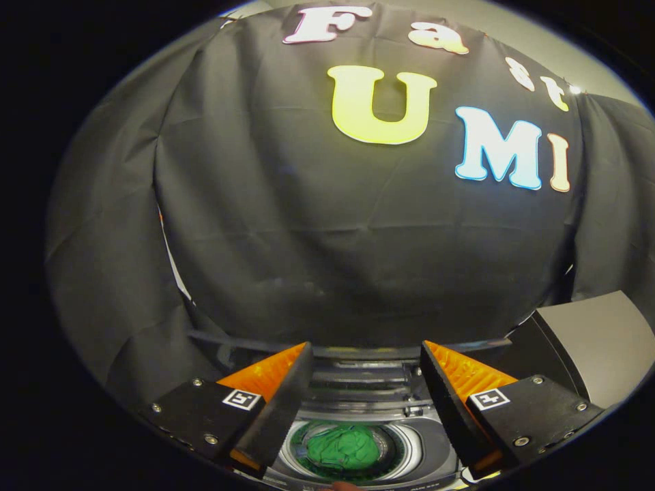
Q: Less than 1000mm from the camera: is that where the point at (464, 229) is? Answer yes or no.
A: yes
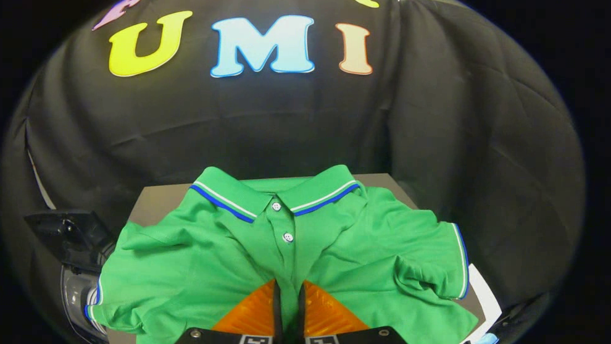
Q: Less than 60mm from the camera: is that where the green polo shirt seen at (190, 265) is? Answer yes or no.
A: no
